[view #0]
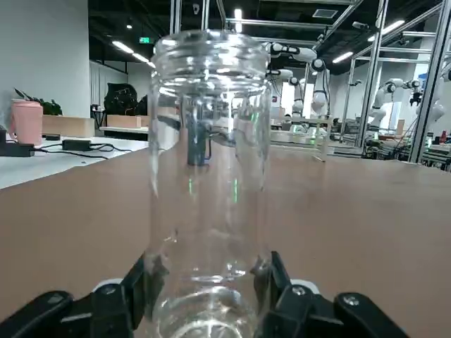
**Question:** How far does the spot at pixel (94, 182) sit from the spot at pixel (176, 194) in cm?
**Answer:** about 48.8 cm

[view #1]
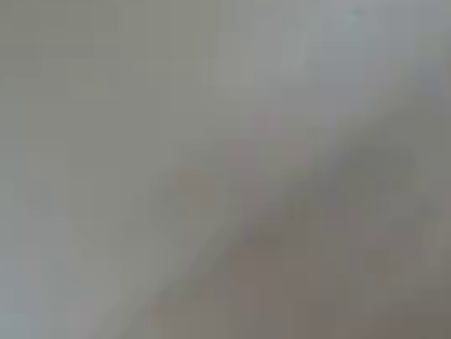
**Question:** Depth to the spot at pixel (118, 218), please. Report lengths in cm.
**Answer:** about 48.5 cm

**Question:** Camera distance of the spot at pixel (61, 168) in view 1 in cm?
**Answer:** about 48.5 cm

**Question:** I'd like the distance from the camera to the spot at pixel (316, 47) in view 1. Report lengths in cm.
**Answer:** about 53.6 cm

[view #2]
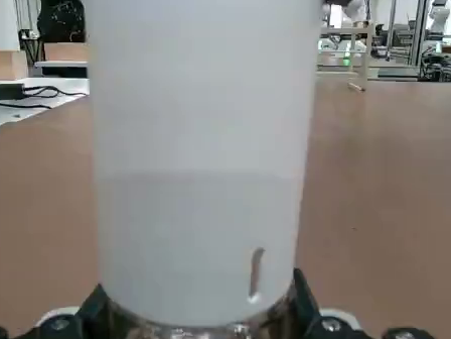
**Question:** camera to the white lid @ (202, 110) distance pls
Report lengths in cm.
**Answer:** about 8.9 cm

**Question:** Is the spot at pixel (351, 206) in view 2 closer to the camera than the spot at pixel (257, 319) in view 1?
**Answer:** yes

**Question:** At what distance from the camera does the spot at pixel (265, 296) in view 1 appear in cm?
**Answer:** about 49.4 cm

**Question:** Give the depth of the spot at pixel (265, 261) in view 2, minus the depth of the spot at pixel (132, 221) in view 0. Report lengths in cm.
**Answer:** -24.3 cm

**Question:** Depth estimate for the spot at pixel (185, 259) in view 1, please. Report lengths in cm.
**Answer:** about 48.8 cm

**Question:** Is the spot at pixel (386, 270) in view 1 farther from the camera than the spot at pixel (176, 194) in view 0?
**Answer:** yes

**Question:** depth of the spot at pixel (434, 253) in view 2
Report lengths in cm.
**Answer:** about 26.6 cm

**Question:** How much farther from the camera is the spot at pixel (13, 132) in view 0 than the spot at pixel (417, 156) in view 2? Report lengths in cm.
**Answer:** 47.9 cm

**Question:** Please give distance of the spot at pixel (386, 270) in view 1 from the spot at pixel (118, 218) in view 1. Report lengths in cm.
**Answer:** about 21.3 cm

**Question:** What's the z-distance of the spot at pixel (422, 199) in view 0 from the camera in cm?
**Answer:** about 58.5 cm

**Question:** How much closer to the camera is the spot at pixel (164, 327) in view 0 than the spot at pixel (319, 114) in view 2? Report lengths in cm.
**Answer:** 61.2 cm

